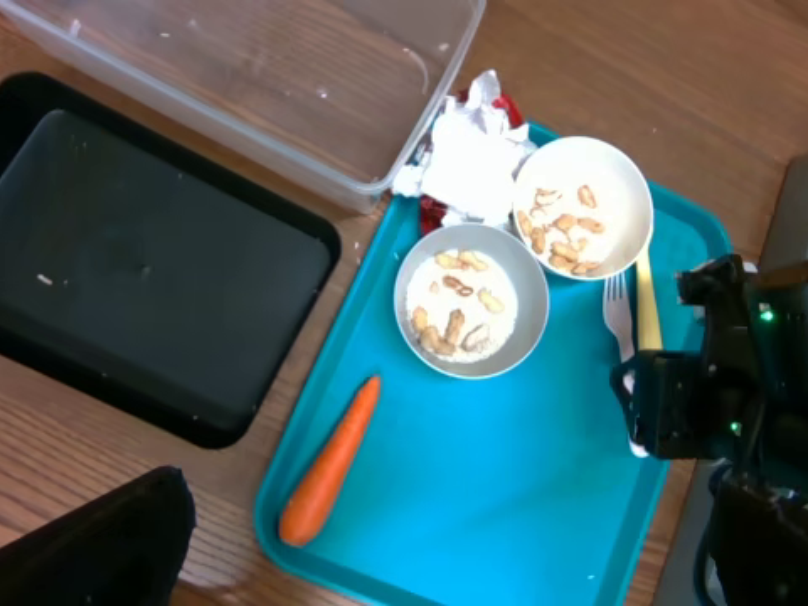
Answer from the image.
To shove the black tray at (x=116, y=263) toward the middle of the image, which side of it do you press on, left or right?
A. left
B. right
A
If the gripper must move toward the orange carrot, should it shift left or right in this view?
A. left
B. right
A
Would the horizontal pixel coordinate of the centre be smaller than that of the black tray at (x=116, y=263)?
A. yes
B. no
B
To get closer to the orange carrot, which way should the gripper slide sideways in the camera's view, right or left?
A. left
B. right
A
